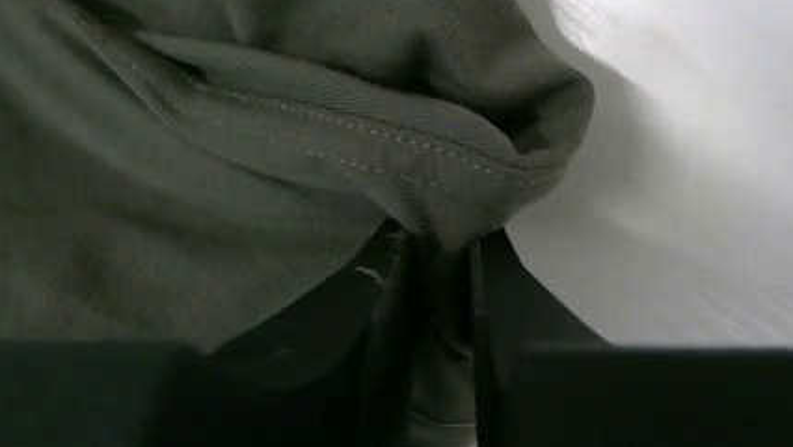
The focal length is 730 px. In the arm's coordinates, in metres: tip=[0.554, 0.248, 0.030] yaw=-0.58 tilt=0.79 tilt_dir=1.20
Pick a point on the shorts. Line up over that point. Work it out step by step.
Shorts: at (460, 176)
Where the gripper would land: (457, 208)
Offset right in the image ≈ 0.008 m
Offset up in the image ≈ 0.013 m
Image right, in the arm's axes = (cos(yaw), sin(yaw)) = (cos(-0.58), sin(-0.58)) = (0.836, -0.548)
Image up, in the arm's axes = (-sin(yaw), cos(yaw)) = (0.548, 0.836)
Move = offset right × image right + offset up × image up = 0.008 × (0.836, -0.548) + 0.013 × (0.548, 0.836) = (0.014, 0.006) m
Target = tip + move = (0.554, 0.248) + (0.014, 0.006) = (0.568, 0.254) m
Distance to move = √(0.014² + 0.006²) = 0.015 m
Lined up to begin with (within 0.02 m)? 0.015 < 0.02, so yes
